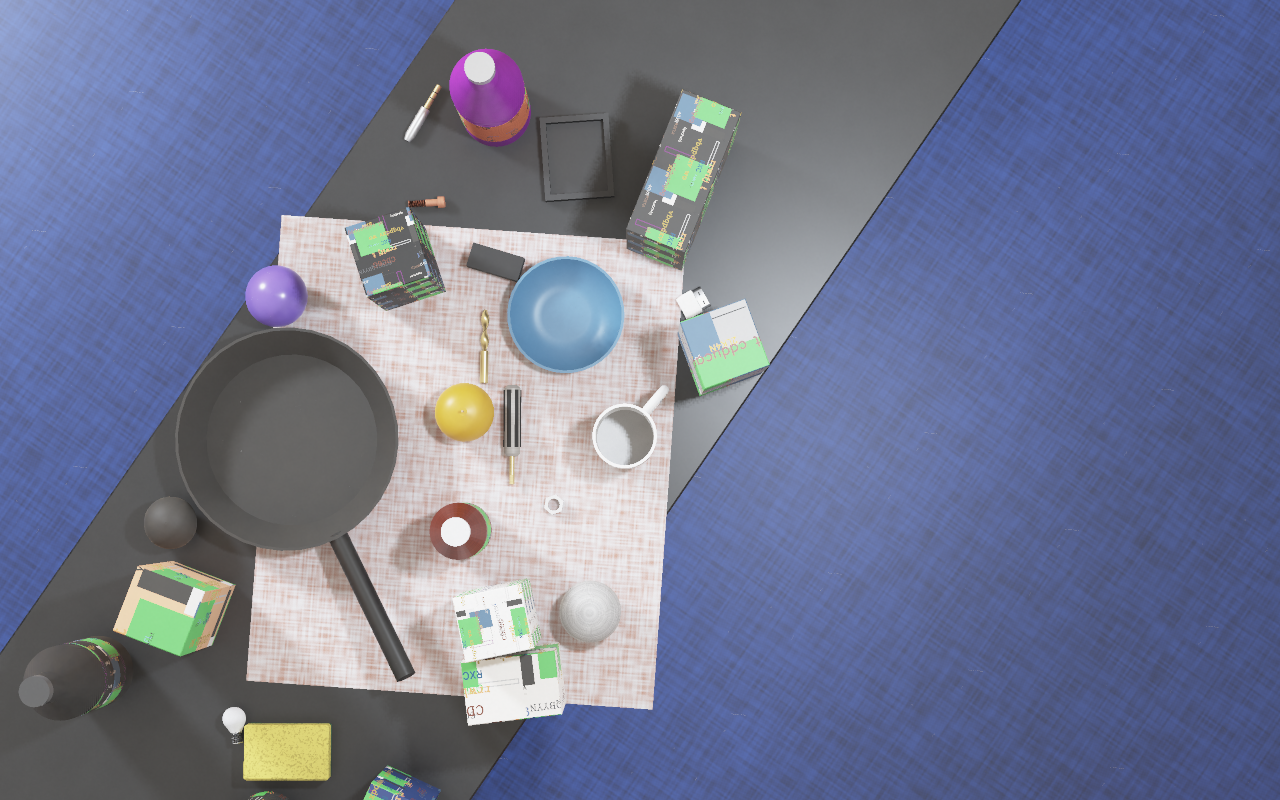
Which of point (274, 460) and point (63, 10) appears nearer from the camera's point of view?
point (274, 460)

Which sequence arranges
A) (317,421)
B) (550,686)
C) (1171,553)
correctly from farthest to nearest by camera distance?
(1171,553), (317,421), (550,686)

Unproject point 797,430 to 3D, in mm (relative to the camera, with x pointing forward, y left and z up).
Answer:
(3471, -211, -41)

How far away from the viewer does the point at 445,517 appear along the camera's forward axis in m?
2.712

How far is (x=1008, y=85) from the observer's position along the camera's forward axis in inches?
137.34

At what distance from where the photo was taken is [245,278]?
136.94 inches

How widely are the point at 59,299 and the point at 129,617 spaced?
961 millimetres

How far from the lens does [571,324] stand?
283.1cm

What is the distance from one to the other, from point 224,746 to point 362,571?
25.1cm

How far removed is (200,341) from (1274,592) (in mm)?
1474

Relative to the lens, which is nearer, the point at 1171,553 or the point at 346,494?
the point at 346,494

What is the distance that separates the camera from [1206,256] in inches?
137.02

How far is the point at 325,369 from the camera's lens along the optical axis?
282.9 centimetres

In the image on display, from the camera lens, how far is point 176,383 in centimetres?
347.3

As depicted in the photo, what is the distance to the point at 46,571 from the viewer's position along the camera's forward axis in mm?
3464

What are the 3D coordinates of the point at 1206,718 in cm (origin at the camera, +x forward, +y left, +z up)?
(345.8, -75.5, -42.4)

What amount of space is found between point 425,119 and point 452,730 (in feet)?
2.187
